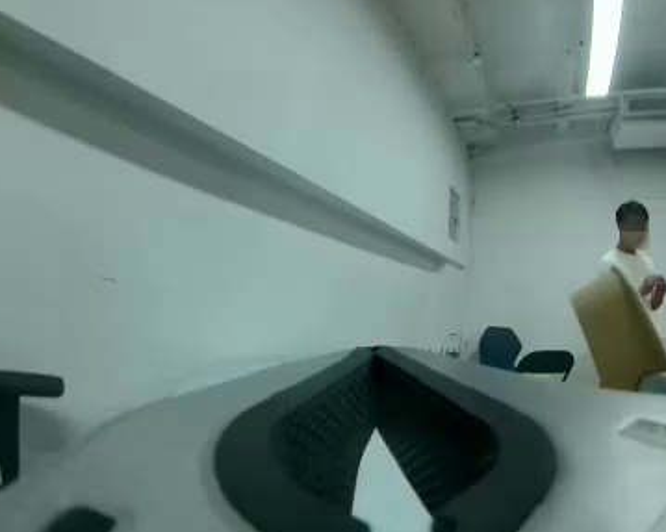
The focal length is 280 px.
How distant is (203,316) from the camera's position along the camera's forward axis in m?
0.98

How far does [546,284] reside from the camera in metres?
2.61

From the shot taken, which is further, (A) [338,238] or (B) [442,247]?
(B) [442,247]

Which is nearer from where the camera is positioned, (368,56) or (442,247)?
(368,56)

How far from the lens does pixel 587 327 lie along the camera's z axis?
154 mm

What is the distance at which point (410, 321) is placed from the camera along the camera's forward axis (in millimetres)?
2355

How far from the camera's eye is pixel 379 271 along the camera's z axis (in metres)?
1.91

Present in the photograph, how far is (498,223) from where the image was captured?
9.945 ft

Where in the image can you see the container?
(622,329)

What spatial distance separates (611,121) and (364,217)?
11.027 ft

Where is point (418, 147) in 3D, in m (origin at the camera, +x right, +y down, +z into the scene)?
(0.643, -0.892, 1.921)

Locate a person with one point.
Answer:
[629,247]

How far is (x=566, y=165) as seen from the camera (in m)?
2.56

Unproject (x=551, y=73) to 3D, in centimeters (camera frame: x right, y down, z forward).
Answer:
(209.6, -178.7, 180.2)

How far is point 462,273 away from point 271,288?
2631 millimetres

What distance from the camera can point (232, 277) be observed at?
1.06m

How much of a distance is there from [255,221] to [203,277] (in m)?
0.31

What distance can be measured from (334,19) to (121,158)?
3.960ft

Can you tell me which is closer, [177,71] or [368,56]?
[177,71]
